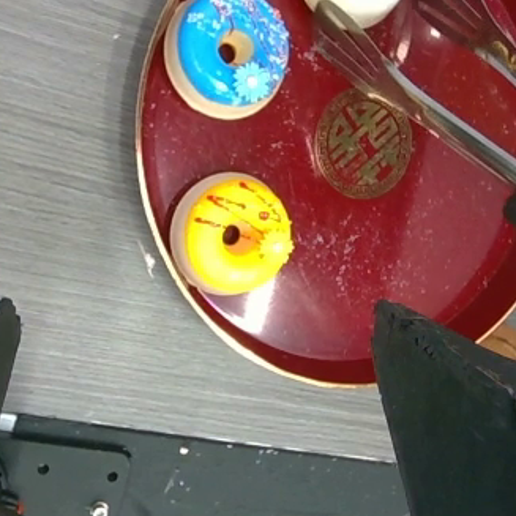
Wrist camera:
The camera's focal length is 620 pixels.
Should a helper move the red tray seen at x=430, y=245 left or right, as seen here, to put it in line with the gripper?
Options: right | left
left
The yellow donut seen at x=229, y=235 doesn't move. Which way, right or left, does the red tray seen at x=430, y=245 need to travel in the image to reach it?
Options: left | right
left
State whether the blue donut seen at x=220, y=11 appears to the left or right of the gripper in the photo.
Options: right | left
right
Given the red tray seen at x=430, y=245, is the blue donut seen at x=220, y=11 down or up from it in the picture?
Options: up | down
up
